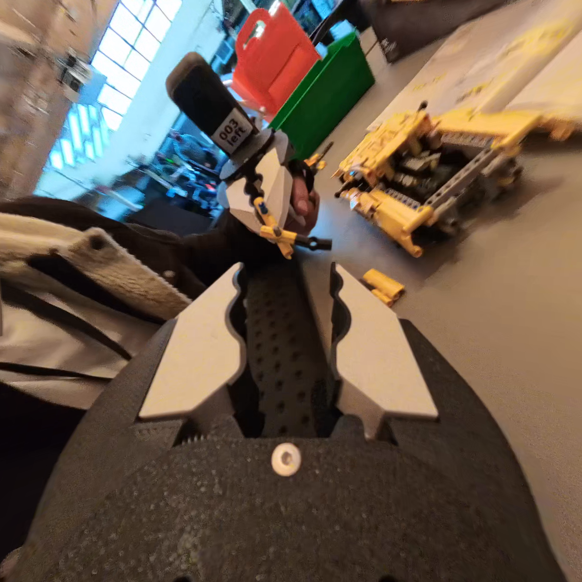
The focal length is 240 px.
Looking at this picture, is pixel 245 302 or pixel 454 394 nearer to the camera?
pixel 454 394

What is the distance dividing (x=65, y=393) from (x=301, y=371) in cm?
23.1

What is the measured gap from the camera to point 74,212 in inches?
13.47

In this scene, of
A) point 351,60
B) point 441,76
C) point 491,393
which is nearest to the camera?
point 491,393

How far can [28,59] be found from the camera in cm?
340.6

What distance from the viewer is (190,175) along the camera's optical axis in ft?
16.229

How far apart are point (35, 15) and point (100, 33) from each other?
714 mm

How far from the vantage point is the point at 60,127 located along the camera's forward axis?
12.865ft

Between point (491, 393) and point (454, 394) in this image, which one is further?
point (491, 393)

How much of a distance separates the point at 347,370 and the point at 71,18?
5.947 meters

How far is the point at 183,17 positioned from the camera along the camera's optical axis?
4.721 m

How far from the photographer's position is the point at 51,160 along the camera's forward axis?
4.258 m

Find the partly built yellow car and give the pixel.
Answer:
[409,176]

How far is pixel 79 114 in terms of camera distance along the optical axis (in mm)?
4614

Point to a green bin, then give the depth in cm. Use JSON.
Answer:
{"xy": [321, 97], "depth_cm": 54.7}

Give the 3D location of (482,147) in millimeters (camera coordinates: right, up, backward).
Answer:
(144, 108, -184)

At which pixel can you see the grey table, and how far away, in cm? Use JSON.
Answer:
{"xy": [503, 283], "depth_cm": 16.6}

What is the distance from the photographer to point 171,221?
1.256 m

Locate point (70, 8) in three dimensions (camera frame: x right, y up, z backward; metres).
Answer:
(-3.036, 3.886, -3.357)

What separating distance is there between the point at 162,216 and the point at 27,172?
4.870m
